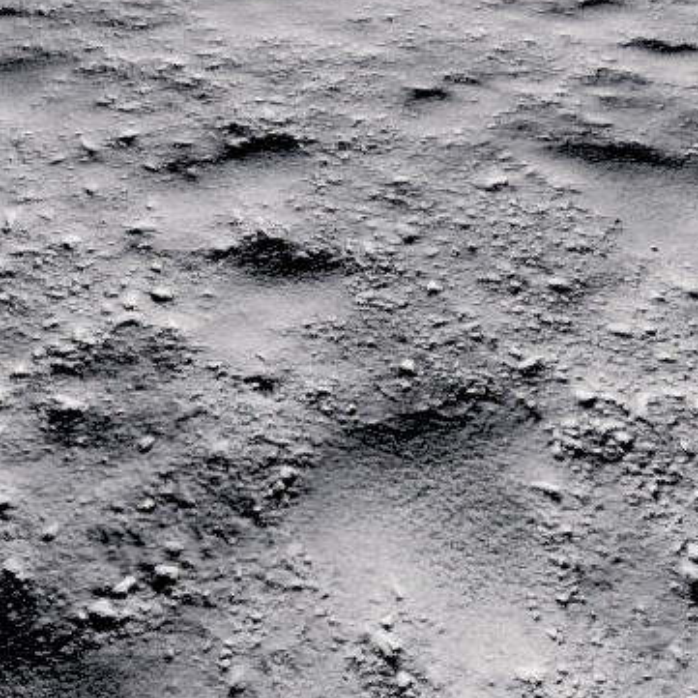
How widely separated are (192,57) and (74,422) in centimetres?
329

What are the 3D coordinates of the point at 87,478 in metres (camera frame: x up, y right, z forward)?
(-0.46, -0.96, 2.31)

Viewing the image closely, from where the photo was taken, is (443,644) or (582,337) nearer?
(443,644)

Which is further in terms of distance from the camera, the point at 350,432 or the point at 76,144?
the point at 76,144

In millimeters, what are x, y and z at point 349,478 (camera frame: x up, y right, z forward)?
(-462, -8, 2412)

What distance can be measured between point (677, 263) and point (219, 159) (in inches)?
103

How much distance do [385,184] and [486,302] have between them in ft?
3.35

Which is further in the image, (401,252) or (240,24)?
(240,24)

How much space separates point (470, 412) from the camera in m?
2.63

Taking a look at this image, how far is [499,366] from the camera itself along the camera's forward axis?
9.16ft

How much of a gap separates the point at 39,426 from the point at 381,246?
181 centimetres

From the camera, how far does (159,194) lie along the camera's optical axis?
3.39 metres

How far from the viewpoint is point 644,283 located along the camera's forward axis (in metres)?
3.17

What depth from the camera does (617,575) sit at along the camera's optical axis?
2.23 m

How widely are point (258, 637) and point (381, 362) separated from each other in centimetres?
116

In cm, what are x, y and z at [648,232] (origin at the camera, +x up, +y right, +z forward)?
(65, 163, 343)

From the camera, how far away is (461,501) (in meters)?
2.38

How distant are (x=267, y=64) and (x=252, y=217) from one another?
1.87m

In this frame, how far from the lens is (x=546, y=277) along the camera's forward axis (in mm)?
3163

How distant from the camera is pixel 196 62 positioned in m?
4.43

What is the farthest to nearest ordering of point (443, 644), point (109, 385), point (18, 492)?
point (109, 385) > point (18, 492) > point (443, 644)

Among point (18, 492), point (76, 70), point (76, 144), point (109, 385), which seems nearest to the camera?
point (18, 492)

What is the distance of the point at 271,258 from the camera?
3.12m
